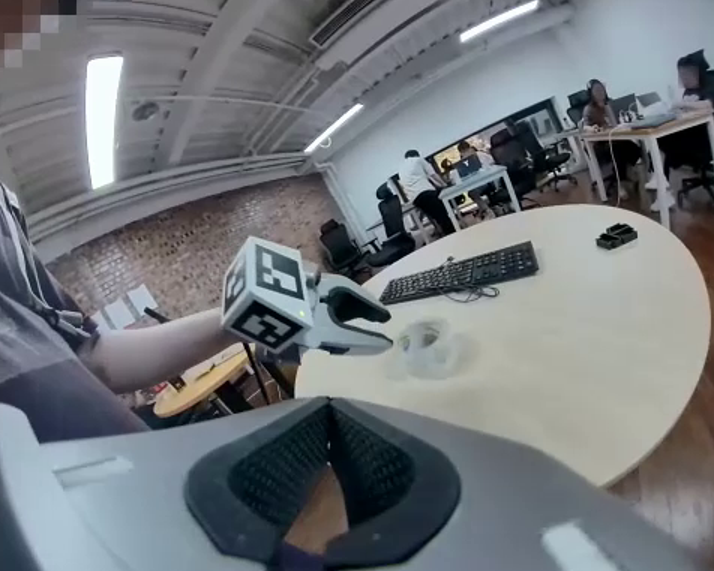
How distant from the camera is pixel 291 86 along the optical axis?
2.078 m

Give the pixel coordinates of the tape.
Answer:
(431, 346)

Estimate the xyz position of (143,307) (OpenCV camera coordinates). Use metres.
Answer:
(-2.130, 0.223, 1.700)

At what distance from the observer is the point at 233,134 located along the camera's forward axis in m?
2.371

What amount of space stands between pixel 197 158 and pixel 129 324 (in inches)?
86.13

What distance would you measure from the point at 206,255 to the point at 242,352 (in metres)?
2.020

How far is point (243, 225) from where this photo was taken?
290.1cm

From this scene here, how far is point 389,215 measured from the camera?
8.312 feet

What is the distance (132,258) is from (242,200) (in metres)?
1.725

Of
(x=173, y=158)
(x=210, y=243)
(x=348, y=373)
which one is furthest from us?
(x=210, y=243)

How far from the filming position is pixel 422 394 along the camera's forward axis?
1.068 feet

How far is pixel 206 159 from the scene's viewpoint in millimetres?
2435

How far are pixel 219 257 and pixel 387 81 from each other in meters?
3.749

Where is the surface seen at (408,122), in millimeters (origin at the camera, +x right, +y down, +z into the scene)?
(957, -2841, 3474)

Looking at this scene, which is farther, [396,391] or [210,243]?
[210,243]

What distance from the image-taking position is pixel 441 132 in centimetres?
338.4

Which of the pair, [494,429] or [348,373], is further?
[348,373]

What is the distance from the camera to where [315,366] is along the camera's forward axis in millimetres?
552
